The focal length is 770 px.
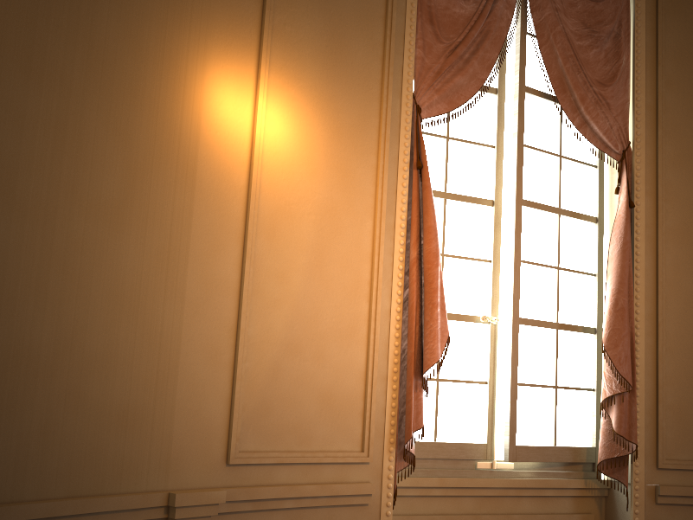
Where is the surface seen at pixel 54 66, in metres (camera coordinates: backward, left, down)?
(-2.44, 0.89, -0.59)

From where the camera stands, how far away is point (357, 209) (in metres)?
3.40

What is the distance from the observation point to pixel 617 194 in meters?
4.03

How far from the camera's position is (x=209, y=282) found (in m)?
2.88

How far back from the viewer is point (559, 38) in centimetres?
405

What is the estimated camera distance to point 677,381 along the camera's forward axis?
385 cm

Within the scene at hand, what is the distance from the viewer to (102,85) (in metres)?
2.59

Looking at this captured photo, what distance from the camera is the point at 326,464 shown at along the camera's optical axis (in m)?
3.15

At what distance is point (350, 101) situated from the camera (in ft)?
11.3

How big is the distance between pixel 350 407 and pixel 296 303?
52cm

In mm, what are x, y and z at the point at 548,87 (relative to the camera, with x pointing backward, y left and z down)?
(-4169, -1105, -940)

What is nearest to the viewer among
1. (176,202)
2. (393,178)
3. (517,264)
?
(176,202)

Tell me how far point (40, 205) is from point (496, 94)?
2.56 m

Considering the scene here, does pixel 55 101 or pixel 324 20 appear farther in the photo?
pixel 324 20

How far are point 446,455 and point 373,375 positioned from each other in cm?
70

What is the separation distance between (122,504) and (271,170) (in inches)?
54.6

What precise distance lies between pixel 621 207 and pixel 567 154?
44 cm

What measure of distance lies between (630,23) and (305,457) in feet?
9.64

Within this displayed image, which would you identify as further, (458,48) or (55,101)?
(458,48)

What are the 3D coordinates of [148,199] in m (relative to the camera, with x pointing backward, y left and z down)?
(-2.71, 0.68, -0.21)

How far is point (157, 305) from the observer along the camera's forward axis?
2.70 meters

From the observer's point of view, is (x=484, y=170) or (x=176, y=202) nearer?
(x=176, y=202)

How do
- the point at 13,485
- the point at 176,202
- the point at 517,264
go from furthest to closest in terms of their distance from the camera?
the point at 517,264 > the point at 176,202 > the point at 13,485
